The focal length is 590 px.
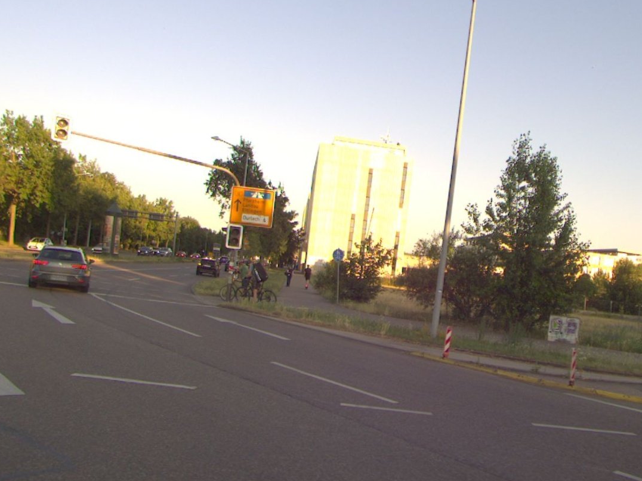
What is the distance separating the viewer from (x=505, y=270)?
23.6m

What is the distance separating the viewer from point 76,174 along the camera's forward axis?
236 feet

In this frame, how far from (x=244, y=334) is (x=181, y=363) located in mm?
4745

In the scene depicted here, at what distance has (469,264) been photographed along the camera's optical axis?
2378 centimetres

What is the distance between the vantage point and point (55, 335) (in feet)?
34.6

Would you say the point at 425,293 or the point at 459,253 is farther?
the point at 425,293

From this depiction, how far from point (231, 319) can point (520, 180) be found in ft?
42.3

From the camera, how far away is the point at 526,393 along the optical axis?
968cm

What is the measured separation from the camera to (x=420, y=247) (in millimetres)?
26127

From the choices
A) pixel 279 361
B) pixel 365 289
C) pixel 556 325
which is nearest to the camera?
pixel 279 361

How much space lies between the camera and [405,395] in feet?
27.1

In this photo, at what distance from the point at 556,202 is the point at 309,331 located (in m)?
11.6

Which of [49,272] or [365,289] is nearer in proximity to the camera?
[49,272]

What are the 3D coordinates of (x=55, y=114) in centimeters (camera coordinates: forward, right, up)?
(2422, -989, 450)

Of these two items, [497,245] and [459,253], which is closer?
[497,245]

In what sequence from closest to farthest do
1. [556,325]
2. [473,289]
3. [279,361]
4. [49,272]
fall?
[279,361]
[49,272]
[556,325]
[473,289]

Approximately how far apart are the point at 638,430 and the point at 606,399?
8.82 feet

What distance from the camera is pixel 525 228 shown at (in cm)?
2302

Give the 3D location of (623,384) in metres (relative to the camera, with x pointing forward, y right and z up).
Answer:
(12.44, 6.85, -3.12)

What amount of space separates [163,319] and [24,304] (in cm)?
312

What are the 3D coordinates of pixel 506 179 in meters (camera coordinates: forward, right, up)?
(24.07, 7.73, 2.47)

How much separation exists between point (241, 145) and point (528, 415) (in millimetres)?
43992

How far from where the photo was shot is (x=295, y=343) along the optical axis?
42.9 ft
